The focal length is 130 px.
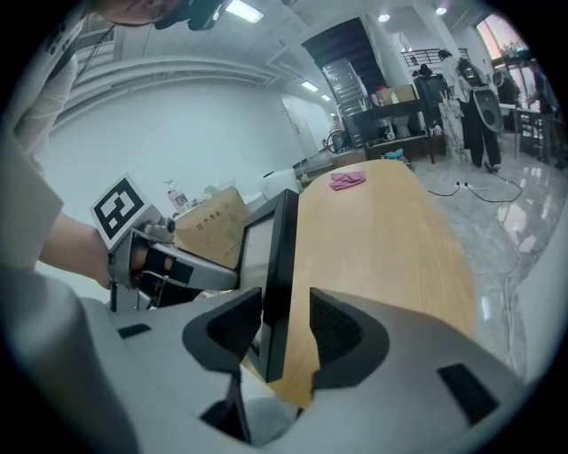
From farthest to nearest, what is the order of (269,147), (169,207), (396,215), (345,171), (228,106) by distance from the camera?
1. (269,147)
2. (228,106)
3. (169,207)
4. (345,171)
5. (396,215)

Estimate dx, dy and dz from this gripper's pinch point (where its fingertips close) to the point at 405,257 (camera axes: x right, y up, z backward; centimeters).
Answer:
(20.6, 0.2, -6.4)

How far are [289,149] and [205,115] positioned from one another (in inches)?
79.11

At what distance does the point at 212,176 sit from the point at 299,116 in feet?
12.062

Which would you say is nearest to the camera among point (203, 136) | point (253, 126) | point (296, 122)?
point (203, 136)

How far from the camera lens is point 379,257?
0.197 metres

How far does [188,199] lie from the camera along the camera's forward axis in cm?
136.3

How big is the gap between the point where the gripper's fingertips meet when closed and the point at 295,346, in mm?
118

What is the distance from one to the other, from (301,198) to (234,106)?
247.2cm

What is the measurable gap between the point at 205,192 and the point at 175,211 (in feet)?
1.698

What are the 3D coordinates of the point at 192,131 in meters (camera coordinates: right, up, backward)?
(-1.183, 1.240, -1.337)

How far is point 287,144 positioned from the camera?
2930 millimetres

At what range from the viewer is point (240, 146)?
1913 millimetres

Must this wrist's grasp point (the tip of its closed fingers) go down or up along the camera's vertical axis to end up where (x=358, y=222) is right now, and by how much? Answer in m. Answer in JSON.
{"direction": "up", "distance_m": 0.063}

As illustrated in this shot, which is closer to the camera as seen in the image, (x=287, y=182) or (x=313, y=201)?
(x=313, y=201)

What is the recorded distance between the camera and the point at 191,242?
2.442ft

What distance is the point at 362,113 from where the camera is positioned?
1.241 meters

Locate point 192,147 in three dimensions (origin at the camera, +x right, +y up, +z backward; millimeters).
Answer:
(-1144, 996, -1361)

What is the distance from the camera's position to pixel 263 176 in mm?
2083

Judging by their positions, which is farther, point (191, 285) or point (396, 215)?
point (396, 215)

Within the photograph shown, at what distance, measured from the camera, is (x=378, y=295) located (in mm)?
151

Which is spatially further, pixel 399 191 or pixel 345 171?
pixel 345 171

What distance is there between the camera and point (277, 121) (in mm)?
2675

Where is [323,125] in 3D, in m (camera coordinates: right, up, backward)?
(1.839, 4.550, -5.067)

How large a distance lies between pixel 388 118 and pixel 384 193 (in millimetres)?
2102

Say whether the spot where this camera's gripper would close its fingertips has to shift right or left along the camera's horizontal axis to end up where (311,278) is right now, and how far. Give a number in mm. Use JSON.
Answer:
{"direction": "right", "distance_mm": 60}

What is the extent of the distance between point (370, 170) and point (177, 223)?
1.116m
